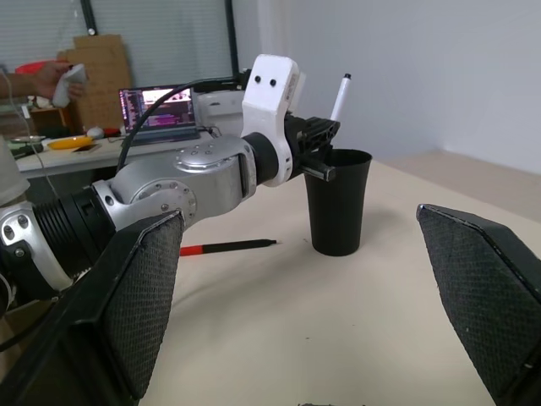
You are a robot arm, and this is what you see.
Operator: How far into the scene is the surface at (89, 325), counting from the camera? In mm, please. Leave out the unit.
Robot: 54
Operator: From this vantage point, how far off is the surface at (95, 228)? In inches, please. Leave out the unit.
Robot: 8.7
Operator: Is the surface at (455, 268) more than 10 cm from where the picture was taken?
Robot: no
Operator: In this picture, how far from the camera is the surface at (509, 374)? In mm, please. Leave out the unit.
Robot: 63
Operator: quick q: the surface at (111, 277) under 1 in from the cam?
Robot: no
